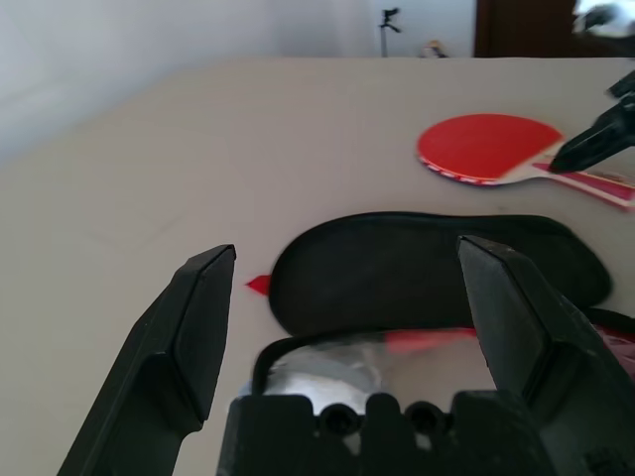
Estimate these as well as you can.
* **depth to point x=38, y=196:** 62.0 centimeters
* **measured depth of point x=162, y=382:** 7.8 centimeters
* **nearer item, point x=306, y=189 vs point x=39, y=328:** point x=39, y=328
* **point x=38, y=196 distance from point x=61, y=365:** 39.1 centimeters
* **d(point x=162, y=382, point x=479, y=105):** 65.9 centimeters
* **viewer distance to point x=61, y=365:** 34.9 centimeters
